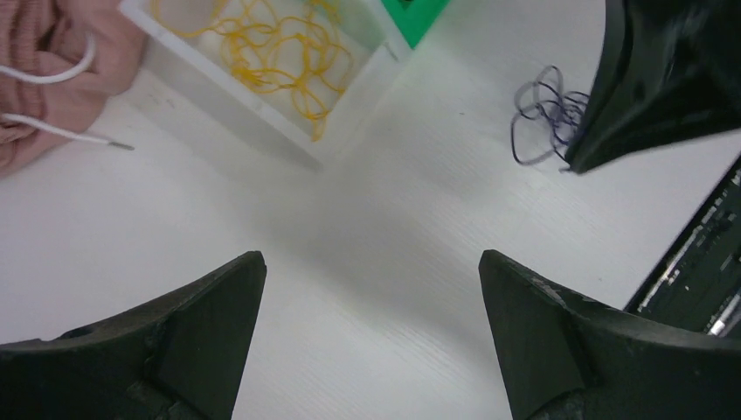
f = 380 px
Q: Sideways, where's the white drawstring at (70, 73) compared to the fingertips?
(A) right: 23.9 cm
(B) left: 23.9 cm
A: B
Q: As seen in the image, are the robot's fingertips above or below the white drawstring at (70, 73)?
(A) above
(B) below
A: B
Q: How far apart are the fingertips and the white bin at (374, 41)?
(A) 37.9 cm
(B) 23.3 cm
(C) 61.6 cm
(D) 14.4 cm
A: B
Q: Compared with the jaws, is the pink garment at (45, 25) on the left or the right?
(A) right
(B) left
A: B
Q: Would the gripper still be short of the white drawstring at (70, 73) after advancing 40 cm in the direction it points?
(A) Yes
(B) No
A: B
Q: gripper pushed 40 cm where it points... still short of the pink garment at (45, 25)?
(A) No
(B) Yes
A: A
